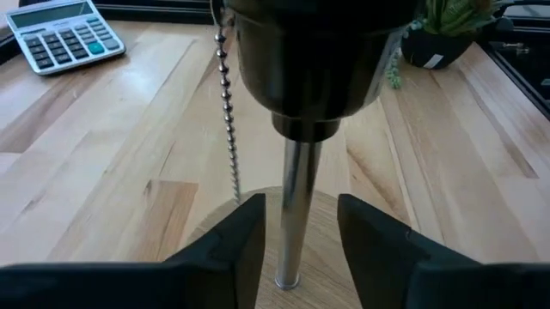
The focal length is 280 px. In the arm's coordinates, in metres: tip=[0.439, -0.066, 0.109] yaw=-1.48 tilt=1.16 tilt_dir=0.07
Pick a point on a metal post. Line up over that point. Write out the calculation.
Metal post: at (294, 215)
Spot straight below the gripper: (303, 205)
Gap right in the picture ≈ -0.003 m
Gap up in the picture ≈ 0.001 m
Picture right, in the arm's axes = (cos(yaw), sin(yaw)) = (cos(-1.48), sin(-1.48)) = (0.091, -0.996)
Picture up, in the arm's axes = (-sin(yaw), cos(yaw)) = (0.996, 0.091)
Move = gap right × picture right + gap up × picture up = -0.003 × (0.091, -0.996) + 0.001 × (0.996, 0.091) = (0.001, 0.003) m
Target = tip + move = (0.439, -0.066) + (0.001, 0.003) = (0.440, -0.063) m
Distance to move = √(0.001² + 0.003²) = 0.003 m
Lined up before moving (within 0.02 m)? 0.003 < 0.02, so yes
